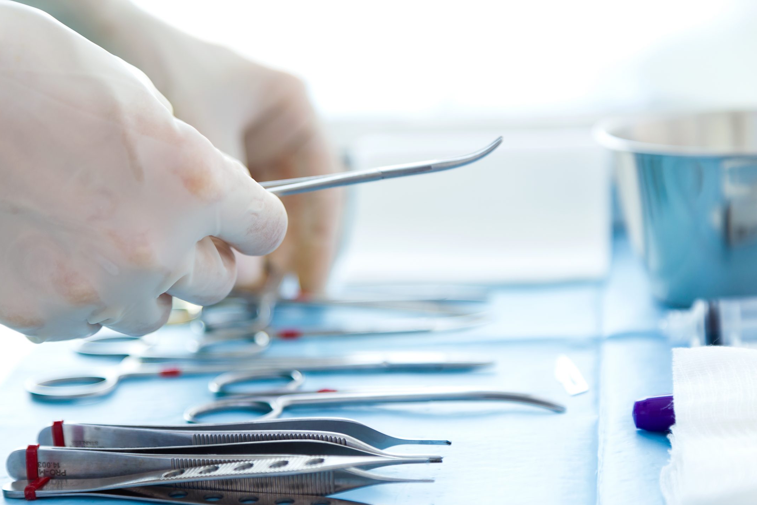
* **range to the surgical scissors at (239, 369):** 36 cm
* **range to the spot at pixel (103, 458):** 29 cm
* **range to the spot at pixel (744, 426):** 27 cm
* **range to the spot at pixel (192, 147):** 28 cm
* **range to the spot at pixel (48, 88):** 27 cm
